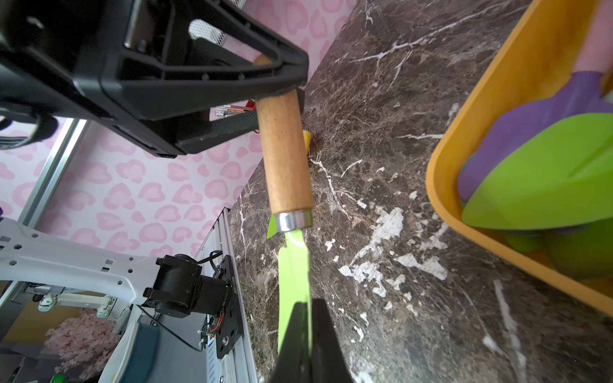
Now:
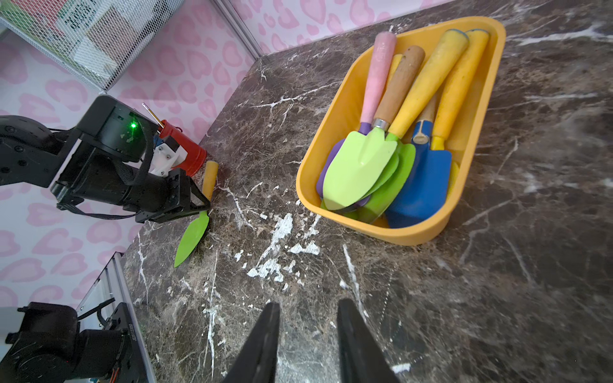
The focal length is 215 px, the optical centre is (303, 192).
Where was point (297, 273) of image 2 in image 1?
[407, 294]
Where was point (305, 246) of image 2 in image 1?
[421, 261]
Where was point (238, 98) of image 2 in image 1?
[336, 52]
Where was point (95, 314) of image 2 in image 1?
[208, 262]
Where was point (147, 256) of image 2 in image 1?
[246, 218]
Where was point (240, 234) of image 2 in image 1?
[332, 219]
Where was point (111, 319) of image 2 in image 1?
[220, 268]
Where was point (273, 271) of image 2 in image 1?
[372, 279]
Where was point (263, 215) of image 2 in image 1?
[362, 203]
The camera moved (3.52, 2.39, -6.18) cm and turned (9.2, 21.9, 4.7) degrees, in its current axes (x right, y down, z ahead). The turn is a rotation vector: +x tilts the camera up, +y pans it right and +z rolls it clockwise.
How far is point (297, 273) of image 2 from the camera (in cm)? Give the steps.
In image 1: (407, 294)
Lens distortion: small
Without the rotation = (407, 294) rotated by (-9.2, -21.9, -4.7) degrees = (331, 320)
Disparity in y = 320 − 273 = 47 px
Pixels from centre = 320 − 192 = 128 px
Depth = (focal length × move down − pixels from centre × move ahead) ÷ disparity = (215 × 2.39 − 128 × (-6.18)) ÷ 47 = (513.85 − (-791.04)) ÷ 47 = 1304.89 ÷ 47 = 27.8 cm
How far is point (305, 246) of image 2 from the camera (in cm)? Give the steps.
In image 1: (421, 261)
Lens distortion: small
Without the rotation = (421, 261) rotated by (-9.2, -21.9, -4.7) degrees = (339, 284)
Disparity in y = 284 − 246 = 38 px
Pixels from centre = 284 − 192 = 92 px
Depth = (focal length × move down − pixels from centre × move ahead) ÷ disparity = (215 × 2.39 − 92 × (-6.18)) ÷ 38 = (513.85 − (-568.56)) ÷ 38 = 1082.41 ÷ 38 = 28.5 cm
